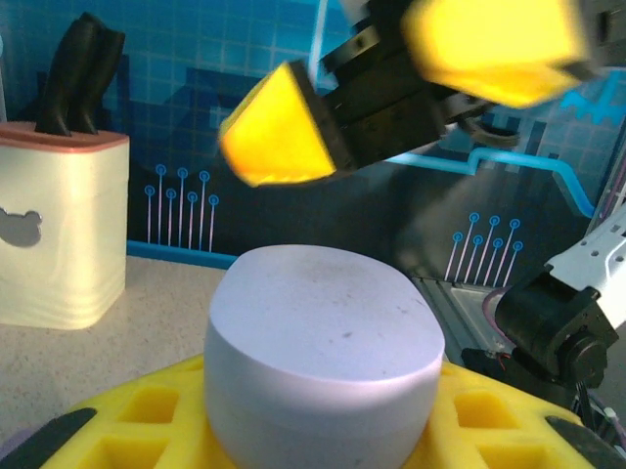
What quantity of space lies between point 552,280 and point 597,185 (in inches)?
15.77

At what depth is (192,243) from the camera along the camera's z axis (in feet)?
2.23

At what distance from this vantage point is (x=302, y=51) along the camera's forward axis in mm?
571

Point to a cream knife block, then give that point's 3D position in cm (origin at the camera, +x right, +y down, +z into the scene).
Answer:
[59,235], at (-25.2, 0.2, 37.4)

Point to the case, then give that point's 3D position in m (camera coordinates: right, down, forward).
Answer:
[323,342], at (0.001, 0.015, 0.053)

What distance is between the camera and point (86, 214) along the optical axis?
38.1 cm

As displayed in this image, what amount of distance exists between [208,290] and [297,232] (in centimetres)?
19.4

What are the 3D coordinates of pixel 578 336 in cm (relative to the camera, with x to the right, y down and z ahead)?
(22.2, 8.6, 31.5)

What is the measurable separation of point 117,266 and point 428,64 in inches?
18.77

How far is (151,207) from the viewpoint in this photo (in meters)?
0.66

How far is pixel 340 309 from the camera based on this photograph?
6.2 cm

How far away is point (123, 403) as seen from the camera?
0.06m

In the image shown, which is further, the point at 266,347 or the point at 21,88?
the point at 21,88

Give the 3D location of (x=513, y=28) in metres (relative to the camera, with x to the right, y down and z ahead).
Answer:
(0.046, -0.048, 0.087)

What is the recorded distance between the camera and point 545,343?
1.048ft

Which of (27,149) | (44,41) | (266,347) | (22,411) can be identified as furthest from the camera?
(44,41)

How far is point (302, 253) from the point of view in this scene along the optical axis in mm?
83

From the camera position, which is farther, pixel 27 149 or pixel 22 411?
pixel 27 149

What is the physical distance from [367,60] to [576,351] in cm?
29.1
